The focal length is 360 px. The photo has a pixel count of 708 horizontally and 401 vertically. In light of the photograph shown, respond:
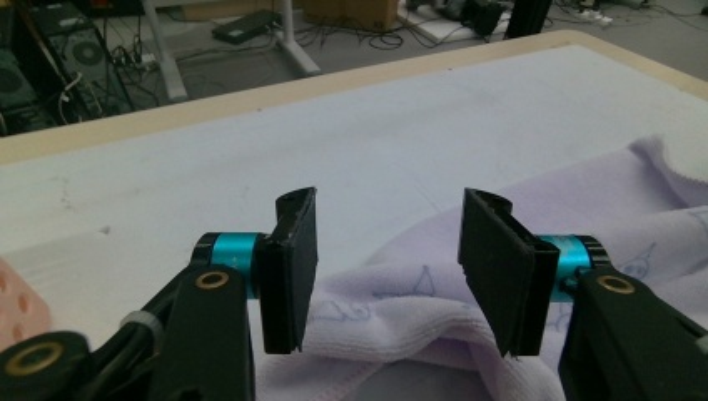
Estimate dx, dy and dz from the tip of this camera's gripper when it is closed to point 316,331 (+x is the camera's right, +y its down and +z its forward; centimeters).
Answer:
(-2.3, 4.0, 1.8)

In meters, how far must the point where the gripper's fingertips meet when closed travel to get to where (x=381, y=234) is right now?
0.10

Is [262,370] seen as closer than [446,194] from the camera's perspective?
Yes

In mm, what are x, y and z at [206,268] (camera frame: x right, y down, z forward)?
(-30, 14, 73)

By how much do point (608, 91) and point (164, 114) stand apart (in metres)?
0.42

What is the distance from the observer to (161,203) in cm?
22.7

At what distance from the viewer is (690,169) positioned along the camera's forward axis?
0.889ft

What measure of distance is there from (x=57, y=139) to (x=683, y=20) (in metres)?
3.46

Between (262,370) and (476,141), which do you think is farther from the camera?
(476,141)

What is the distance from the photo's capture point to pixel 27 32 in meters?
1.16

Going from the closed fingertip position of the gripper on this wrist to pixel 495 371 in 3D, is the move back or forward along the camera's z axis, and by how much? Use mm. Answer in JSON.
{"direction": "forward", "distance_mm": 20}

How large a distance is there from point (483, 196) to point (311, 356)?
108mm

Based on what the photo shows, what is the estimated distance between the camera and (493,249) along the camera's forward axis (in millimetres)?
86

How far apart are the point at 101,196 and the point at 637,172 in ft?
1.19

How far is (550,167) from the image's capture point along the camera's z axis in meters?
0.27

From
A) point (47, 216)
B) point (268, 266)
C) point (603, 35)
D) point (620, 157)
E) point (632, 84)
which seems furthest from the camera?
point (603, 35)

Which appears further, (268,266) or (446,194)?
(446,194)

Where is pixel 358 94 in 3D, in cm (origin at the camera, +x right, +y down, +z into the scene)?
(0.3, -9.7, 33.1)

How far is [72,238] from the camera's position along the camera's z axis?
0.674ft

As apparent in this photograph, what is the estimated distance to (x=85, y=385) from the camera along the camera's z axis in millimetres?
53

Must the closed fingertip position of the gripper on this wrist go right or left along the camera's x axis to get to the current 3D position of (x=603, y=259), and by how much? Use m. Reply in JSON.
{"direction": "right", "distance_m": 0.044}

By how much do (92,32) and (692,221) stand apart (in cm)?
160.9

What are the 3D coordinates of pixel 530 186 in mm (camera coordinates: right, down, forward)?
(118, -9, 242)

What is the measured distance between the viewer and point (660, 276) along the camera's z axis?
19.0 cm

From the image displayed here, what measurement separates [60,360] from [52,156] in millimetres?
271

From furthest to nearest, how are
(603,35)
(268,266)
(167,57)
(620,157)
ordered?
1. (603,35)
2. (167,57)
3. (620,157)
4. (268,266)

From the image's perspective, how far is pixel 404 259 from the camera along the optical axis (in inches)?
7.52
